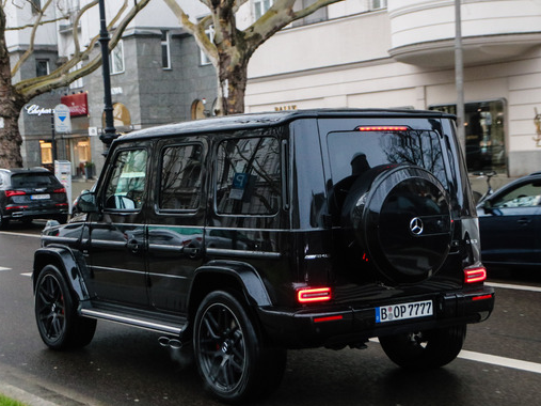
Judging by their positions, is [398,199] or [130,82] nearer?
[398,199]

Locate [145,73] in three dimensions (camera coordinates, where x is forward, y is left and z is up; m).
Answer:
(40.55, 5.85, 6.07)

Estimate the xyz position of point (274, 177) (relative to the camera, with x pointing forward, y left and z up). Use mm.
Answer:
(5442, -27, 158)

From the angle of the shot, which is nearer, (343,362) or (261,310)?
(261,310)

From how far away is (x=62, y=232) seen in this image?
770cm

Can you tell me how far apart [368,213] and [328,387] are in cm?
156

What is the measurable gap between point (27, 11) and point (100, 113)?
9.99m

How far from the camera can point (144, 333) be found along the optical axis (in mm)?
8400

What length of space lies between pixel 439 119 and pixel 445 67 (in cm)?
1834

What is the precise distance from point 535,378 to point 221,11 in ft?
49.1

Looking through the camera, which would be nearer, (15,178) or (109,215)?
(109,215)

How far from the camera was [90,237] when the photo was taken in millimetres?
7246

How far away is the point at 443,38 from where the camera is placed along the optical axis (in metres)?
21.5

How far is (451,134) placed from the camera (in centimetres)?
602

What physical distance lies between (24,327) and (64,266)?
1808 millimetres

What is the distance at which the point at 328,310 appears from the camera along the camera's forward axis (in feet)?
17.1

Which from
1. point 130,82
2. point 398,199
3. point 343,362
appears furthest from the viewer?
point 130,82

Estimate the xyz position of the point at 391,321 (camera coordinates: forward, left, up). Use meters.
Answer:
(5.42, -0.76, -0.74)

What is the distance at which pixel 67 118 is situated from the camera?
2552cm

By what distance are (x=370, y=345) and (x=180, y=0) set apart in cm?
3418

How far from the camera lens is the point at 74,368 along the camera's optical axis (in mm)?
7022

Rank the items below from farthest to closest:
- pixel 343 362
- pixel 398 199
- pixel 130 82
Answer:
pixel 130 82 > pixel 343 362 > pixel 398 199

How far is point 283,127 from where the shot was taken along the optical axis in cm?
541
